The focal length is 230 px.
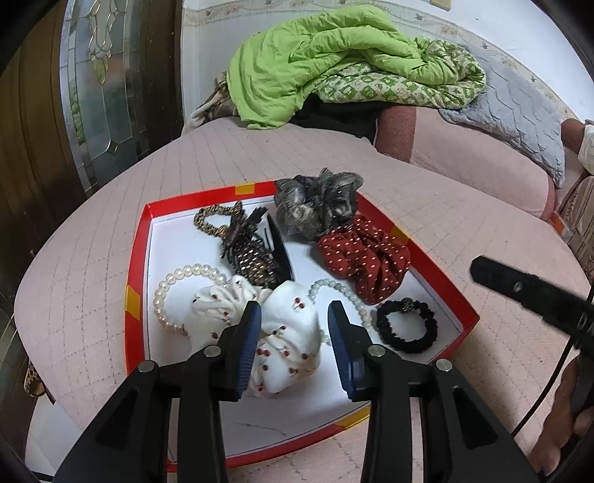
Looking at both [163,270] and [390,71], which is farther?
[390,71]

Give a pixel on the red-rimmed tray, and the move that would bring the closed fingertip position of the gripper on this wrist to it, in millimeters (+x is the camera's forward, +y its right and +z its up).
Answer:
(136, 297), offset (19, -129, -5)

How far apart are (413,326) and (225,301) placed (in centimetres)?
15.1

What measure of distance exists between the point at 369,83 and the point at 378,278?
591 mm

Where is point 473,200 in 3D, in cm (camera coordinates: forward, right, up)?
(42.2, 43.2, 11.6)

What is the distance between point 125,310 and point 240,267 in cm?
9.7

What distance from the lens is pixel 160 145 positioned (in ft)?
2.655

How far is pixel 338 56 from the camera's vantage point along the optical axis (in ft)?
1.616

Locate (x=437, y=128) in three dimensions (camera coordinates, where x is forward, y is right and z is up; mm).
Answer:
(493, 408, 343)

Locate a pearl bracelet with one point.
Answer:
[185, 272]

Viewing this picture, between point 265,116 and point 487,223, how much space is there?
0.589 metres

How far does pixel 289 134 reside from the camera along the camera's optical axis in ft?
1.734

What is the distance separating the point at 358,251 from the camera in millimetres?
190

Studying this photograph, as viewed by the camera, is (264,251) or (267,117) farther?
(267,117)

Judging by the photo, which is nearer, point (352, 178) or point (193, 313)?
point (193, 313)

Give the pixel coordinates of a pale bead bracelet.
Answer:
(345, 294)

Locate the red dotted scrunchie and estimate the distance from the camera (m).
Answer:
[366, 260], 0.181 m

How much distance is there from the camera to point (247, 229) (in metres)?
0.181

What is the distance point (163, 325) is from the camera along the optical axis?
151 mm

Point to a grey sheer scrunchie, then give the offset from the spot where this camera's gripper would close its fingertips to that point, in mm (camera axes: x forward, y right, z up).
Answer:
(316,204), offset (93, 21, 78)

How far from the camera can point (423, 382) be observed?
0.061m

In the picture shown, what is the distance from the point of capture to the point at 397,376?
61 mm

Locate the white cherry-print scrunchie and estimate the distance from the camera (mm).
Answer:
(286, 334), 114 mm
